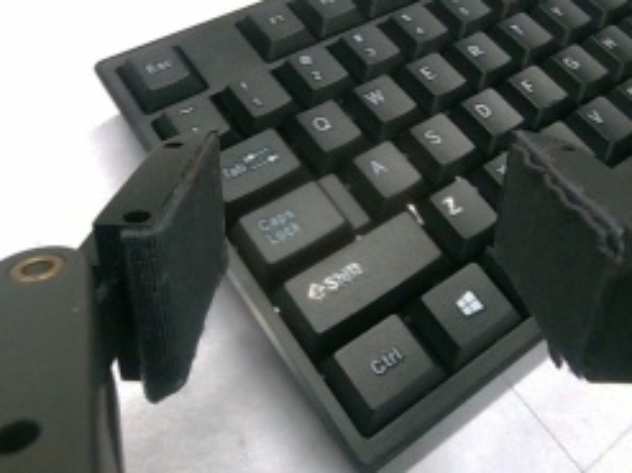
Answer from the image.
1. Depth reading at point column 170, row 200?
8.3 centimeters.
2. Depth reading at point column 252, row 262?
12.7 centimeters.
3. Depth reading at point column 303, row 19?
16.9 centimeters.
